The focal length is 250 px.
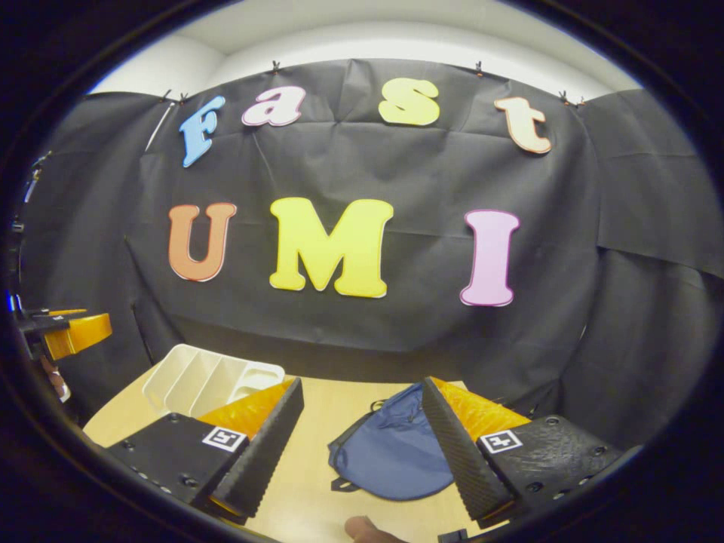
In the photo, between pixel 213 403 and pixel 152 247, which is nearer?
pixel 213 403

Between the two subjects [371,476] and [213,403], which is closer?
[371,476]

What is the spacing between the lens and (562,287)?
637mm

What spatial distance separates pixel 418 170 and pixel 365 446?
0.828 m

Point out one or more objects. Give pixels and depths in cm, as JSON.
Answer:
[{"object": "schoolbag", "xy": [395, 461], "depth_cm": 39.7}, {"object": "bench", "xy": [316, 407], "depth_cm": 62.5}]

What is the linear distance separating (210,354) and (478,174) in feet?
3.068

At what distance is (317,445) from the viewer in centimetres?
47.2

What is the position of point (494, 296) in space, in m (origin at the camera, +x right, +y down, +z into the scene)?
(0.392, 0.075, 0.658)

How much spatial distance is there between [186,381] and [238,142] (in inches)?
33.99

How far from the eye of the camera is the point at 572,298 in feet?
2.092

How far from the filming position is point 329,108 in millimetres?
629

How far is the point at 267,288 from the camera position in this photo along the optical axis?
2.347 ft

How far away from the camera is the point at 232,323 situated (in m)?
0.730

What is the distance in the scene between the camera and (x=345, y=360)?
0.717 meters

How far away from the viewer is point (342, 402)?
660 millimetres

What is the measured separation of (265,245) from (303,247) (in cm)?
12.7

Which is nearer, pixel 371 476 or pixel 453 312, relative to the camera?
pixel 371 476

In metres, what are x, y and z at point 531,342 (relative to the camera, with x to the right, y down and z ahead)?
(0.582, 0.256, 0.674)
